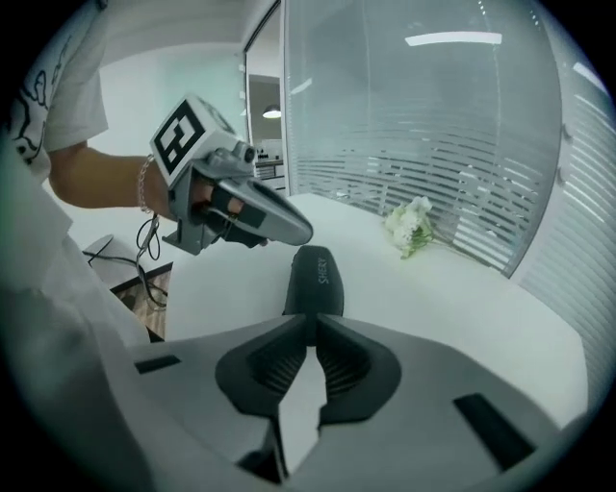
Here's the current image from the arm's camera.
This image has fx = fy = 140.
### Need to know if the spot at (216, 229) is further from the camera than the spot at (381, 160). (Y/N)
N

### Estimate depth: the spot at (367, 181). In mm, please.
475mm

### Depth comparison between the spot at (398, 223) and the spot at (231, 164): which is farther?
the spot at (398, 223)

